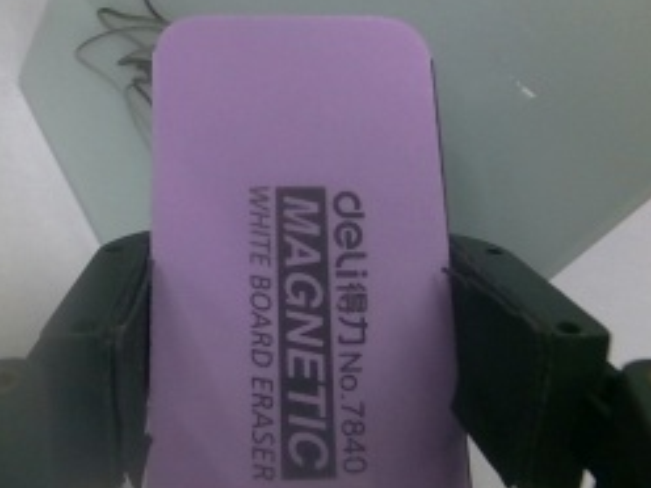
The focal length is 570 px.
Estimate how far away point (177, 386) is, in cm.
8.6
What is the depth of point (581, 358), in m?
0.07
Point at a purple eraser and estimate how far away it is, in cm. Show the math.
Pixel: (305, 465)
Edge pixels: (153, 287), (447, 287)
Size in the image = 447 - 153 = 294 px
Physical size: about 4.4 cm
Distance = focal length * physical size / size in the image = 570 * 4.4 / 294 = 8.5 cm
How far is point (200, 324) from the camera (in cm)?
8.6
